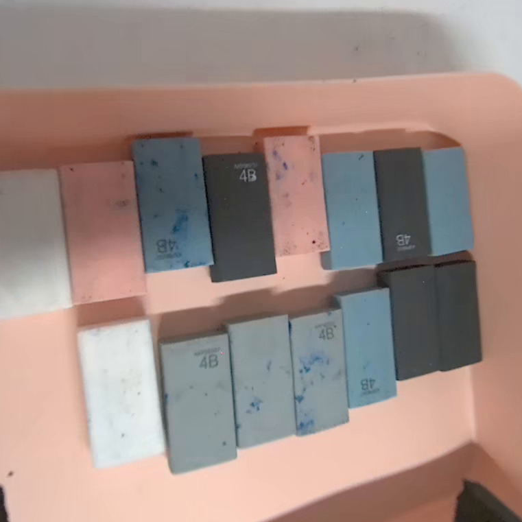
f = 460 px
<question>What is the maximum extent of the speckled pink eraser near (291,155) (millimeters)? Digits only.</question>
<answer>44</answer>
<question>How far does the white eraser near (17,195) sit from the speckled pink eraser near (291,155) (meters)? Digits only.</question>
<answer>0.100</answer>
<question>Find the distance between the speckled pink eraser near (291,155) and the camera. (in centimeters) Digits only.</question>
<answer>18.2</answer>
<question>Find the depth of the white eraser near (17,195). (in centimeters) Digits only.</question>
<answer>15.0</answer>
